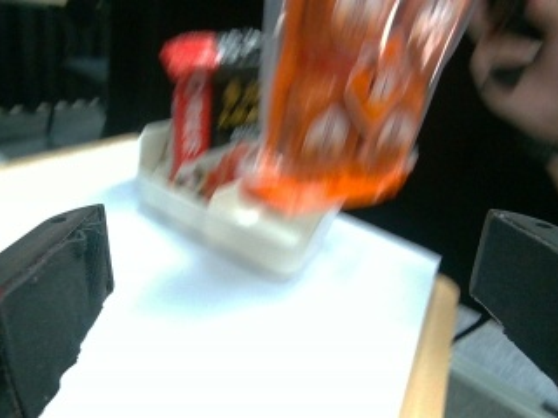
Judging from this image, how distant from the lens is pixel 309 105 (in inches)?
10.14

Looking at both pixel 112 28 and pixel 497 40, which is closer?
pixel 497 40

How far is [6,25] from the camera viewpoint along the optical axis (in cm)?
186.6

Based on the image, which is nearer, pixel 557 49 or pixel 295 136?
pixel 295 136

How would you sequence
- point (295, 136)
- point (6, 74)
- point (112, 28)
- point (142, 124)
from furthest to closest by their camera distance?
point (6, 74)
point (142, 124)
point (112, 28)
point (295, 136)

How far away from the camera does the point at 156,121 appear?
1.470m

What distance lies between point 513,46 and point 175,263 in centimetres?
35.6

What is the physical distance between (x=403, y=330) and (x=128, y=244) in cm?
29.6

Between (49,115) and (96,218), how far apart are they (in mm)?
2392

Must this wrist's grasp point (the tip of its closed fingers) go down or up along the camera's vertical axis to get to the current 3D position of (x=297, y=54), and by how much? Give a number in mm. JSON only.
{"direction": "up", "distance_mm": 108}

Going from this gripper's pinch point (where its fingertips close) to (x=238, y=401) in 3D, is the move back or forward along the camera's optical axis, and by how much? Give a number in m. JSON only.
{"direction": "forward", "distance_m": 0.157}

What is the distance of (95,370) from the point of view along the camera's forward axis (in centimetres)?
26.0

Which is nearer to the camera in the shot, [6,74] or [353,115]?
[353,115]

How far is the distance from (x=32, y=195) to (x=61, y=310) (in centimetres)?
42.7

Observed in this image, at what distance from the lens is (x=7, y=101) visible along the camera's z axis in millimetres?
2023

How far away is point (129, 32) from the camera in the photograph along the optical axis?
52.79 inches

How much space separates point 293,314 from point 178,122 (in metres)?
0.227

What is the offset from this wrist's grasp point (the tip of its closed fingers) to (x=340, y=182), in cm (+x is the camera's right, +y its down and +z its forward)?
(4.2, -2.7, 16.7)

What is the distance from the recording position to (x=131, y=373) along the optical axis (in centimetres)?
26.6

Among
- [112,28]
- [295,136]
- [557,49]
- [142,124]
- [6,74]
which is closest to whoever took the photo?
[295,136]

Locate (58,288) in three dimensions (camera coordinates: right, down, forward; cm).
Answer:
(-4.0, 1.4, 6.5)

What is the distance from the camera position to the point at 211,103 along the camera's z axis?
394 mm

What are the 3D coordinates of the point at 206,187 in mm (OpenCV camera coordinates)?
(-83, -25, 430)

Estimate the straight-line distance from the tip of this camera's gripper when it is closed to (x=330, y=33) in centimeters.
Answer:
17.8

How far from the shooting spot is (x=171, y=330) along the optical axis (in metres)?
0.308

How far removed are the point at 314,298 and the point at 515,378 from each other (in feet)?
3.913

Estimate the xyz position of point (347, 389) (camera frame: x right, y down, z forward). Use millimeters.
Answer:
(55, 145, 307)
